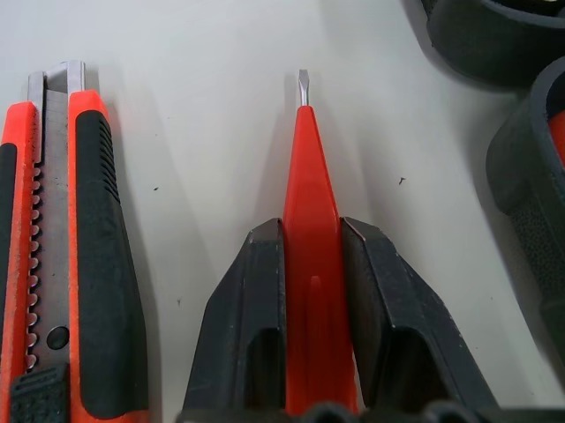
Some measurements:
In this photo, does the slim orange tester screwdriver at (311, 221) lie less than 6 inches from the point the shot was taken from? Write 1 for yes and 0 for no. 1
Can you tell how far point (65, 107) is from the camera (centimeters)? 11.5 centimeters.
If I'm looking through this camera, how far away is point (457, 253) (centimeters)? 9.7 centimeters.
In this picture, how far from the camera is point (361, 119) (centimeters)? 11.6 centimeters.
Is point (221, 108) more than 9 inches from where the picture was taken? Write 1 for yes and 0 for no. 0
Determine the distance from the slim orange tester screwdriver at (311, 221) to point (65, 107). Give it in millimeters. 92 millimeters.
